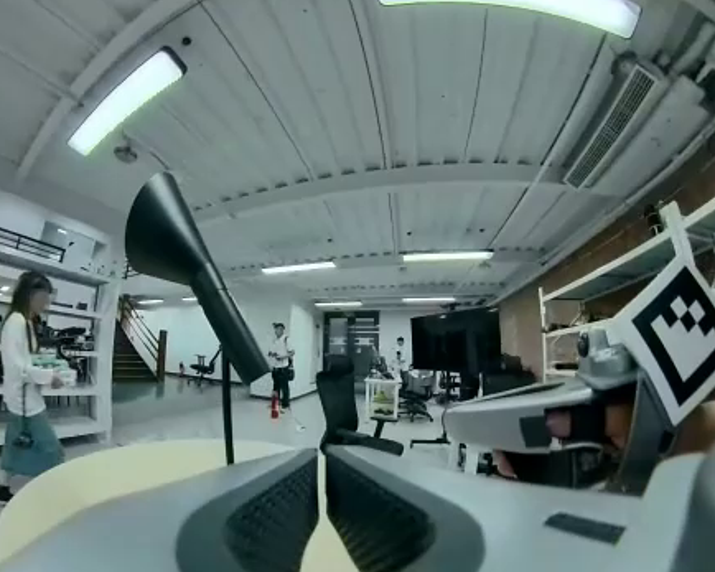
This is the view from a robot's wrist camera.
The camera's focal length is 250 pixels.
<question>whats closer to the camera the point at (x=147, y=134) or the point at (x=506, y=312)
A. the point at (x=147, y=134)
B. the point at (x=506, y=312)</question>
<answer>A. the point at (x=147, y=134)</answer>
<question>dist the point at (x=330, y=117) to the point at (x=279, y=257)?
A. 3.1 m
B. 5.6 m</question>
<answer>A. 3.1 m</answer>
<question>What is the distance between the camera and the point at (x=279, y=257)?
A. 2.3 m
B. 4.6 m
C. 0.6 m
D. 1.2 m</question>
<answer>B. 4.6 m</answer>
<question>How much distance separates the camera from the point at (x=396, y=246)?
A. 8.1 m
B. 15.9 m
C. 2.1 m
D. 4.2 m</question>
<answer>D. 4.2 m</answer>
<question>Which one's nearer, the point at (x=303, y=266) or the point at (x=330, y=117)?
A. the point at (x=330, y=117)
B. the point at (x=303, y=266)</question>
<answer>A. the point at (x=330, y=117)</answer>
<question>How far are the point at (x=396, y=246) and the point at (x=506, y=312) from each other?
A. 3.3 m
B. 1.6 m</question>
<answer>A. 3.3 m</answer>
